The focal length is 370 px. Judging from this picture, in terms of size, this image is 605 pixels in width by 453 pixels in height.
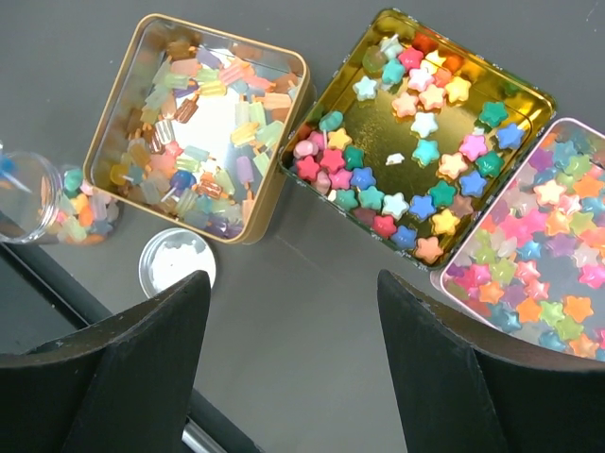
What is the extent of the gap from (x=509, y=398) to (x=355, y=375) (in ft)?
1.051

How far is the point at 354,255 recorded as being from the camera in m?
0.363

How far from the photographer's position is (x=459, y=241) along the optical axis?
0.303 m

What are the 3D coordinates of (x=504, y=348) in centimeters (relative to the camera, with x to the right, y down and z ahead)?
(4.2, 2.5, 7.6)

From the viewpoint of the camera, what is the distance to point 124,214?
41.2cm

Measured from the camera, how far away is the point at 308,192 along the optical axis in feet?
1.231

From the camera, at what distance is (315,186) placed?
354 millimetres

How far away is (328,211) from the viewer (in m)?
0.370

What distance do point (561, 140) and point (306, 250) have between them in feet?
0.804

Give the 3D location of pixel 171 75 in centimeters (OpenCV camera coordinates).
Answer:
(-14.3, -16.9, 40.2)

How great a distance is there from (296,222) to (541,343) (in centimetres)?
24.6

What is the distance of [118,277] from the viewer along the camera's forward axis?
40.9 centimetres

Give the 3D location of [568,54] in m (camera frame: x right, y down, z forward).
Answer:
(0.245, -0.162, 0.337)

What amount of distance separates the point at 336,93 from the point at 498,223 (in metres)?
0.190

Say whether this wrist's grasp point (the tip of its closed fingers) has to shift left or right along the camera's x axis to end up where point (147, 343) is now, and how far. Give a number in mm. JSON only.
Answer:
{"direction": "left", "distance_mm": 33}

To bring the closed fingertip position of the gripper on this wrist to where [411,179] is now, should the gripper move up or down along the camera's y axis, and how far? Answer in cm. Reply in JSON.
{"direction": "up", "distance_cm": 6.7}

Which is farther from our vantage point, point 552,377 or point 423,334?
point 423,334

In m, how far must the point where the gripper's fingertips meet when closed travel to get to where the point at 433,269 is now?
0.191

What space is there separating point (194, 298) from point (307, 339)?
25.9cm

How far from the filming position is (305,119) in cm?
33.8

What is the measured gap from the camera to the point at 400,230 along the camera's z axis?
0.343m

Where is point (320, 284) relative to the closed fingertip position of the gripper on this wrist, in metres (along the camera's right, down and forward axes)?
(0.022, 0.034, 0.218)

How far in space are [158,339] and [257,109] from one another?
327 millimetres

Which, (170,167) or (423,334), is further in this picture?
(170,167)

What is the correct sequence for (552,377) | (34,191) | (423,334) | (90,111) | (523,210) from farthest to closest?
(90,111), (34,191), (523,210), (423,334), (552,377)

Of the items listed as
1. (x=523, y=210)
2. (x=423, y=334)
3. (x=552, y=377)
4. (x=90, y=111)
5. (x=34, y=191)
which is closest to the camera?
(x=552, y=377)

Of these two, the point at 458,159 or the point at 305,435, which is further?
the point at 305,435
